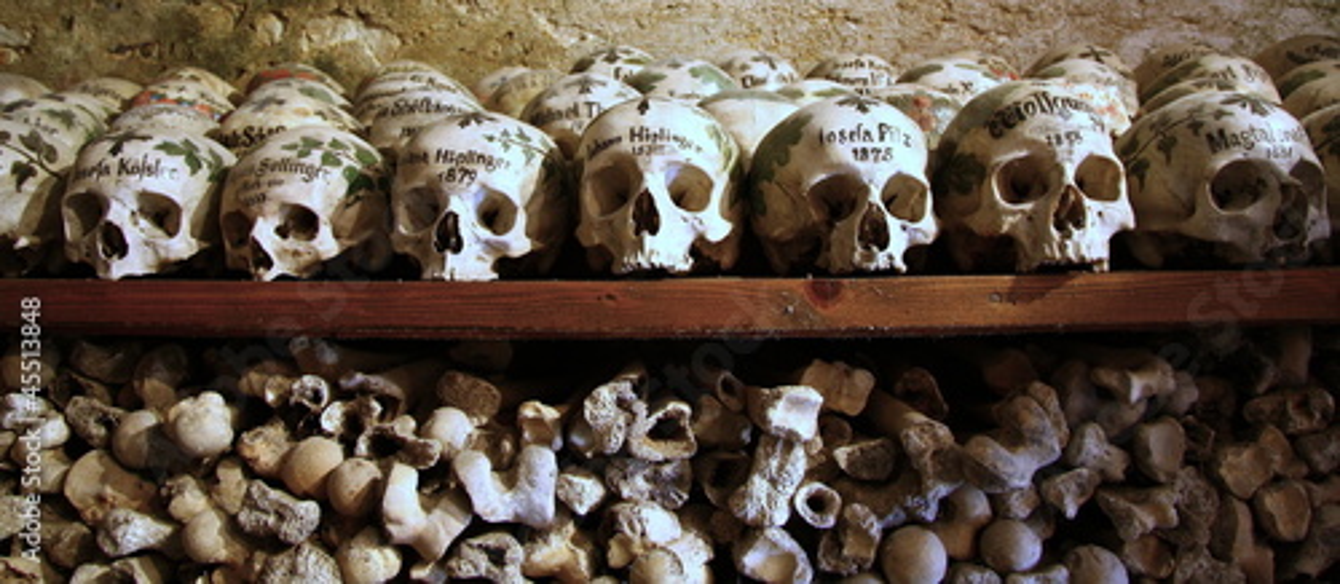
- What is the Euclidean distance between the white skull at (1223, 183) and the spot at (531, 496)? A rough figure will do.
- about 59 cm
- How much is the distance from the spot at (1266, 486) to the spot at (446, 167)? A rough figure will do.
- about 70 cm
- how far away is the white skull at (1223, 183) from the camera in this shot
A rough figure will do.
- about 93 cm
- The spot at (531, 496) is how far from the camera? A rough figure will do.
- about 89 cm
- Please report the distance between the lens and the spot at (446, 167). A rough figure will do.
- about 91 cm
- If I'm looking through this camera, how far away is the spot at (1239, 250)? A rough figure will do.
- about 90 cm
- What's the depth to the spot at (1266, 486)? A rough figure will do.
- about 96 cm
